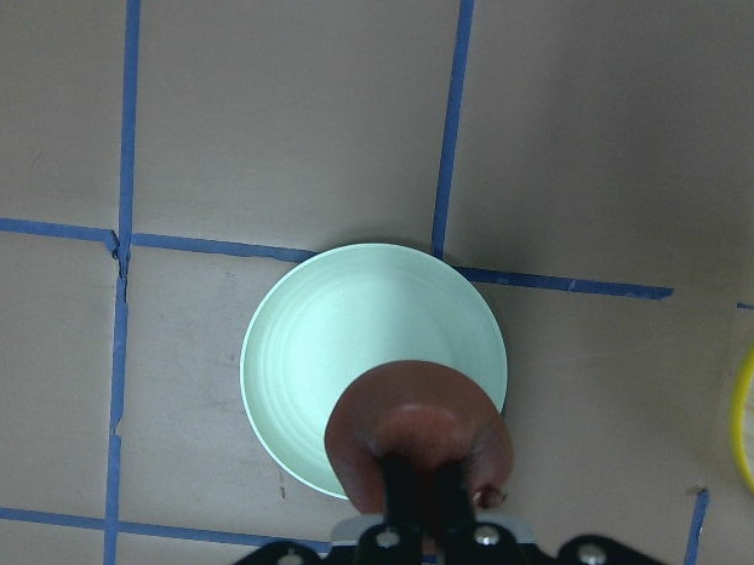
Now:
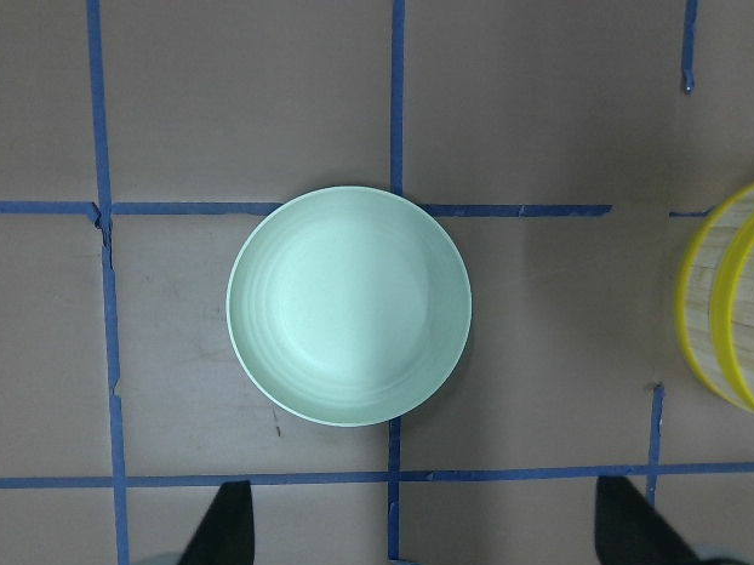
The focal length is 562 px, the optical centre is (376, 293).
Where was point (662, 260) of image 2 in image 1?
[723, 354]
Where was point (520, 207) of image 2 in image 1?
[571, 281]
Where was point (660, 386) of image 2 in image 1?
[704, 491]
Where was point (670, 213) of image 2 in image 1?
[738, 305]
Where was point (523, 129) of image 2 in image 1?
[583, 197]
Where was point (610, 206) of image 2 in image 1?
[671, 290]
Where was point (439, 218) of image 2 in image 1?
[479, 285]
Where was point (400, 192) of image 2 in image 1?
[441, 253]
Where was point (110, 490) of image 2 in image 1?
[101, 533]
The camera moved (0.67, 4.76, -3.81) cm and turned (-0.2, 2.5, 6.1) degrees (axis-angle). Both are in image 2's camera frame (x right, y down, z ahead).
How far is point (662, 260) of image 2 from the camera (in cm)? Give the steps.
In image 1: (723, 354)
Lens distortion: small
Without the rotation = (723, 354) rotated by (0.2, -2.5, -6.1) degrees = (694, 316)
Disparity in y = 316 - 260 = 56 px
Pixels from centre = 316 - 293 = 23 px
Depth = (focal length * move down - pixels from centre * move ahead) / disparity = (562 * 4.76 - 23 * (-3.81)) / 56 = (2675.12 - (-87.63)) / 56 = 2762.75 / 56 = 49.3 cm
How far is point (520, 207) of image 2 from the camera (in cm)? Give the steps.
In image 1: (571, 281)
Lens distortion: small
Without the rotation = (571, 281) rotated by (0.2, -2.5, -6.1) degrees = (542, 260)
Disparity in y = 260 - 207 = 53 px
Pixels from centre = 260 - 293 = -33 px
Depth = (focal length * move down - pixels from centre * move ahead) / disparity = (562 * 4.76 - (-33) * (-3.81)) / 53 = (2675.12 - 125.73) / 53 = 2549.39 / 53 = 48.1 cm
